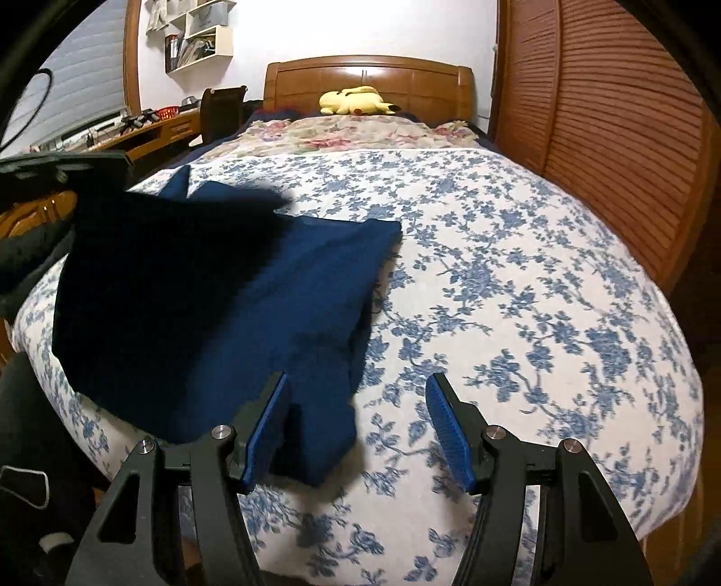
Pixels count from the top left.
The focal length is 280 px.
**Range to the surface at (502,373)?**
About 19.1 cm.

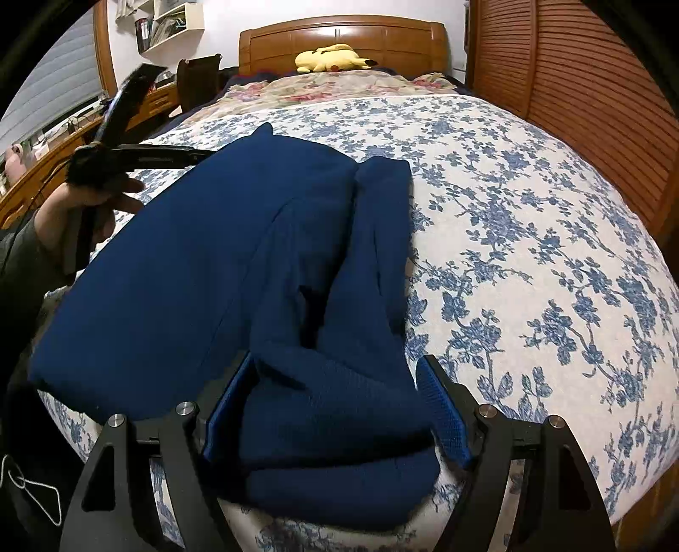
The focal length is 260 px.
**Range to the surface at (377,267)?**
About 16.2 cm.

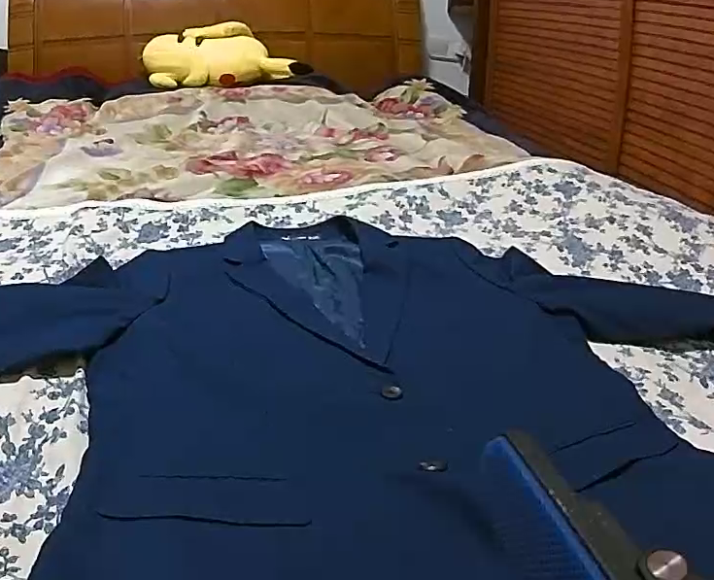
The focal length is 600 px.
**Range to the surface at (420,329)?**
About 58.2 cm.

